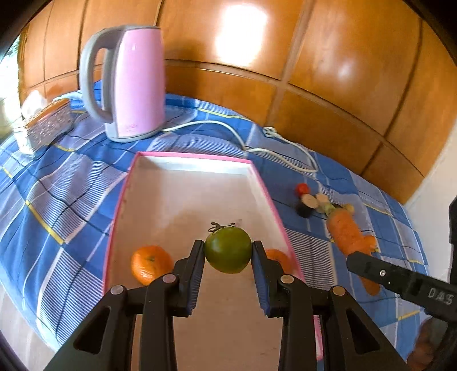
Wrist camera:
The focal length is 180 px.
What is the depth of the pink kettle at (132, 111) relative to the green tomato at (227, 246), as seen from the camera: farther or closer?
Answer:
farther
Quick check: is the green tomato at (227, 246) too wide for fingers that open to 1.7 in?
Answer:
Nope
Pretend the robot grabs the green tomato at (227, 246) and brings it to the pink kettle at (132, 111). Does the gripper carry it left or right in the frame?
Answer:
left
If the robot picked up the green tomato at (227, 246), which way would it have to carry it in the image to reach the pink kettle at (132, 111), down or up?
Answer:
up
